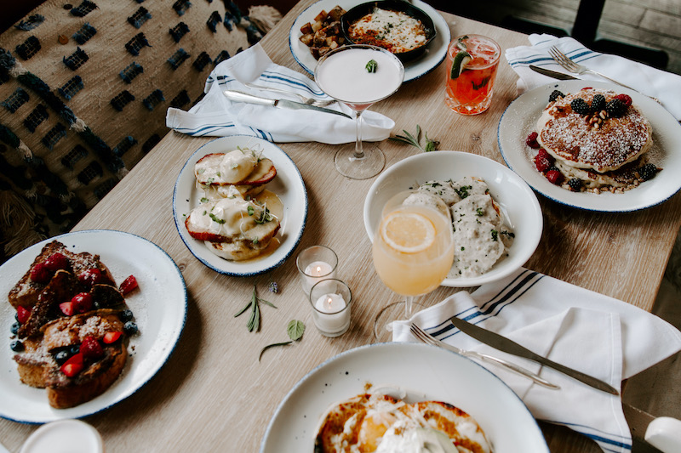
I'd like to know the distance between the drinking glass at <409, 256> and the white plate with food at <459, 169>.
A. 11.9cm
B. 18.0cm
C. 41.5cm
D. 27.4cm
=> D
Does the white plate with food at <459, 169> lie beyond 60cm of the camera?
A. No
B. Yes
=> B
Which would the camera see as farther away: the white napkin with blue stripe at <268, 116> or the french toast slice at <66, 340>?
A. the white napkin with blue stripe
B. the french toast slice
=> A
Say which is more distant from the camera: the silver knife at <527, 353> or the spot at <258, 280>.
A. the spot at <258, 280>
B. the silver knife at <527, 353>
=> A
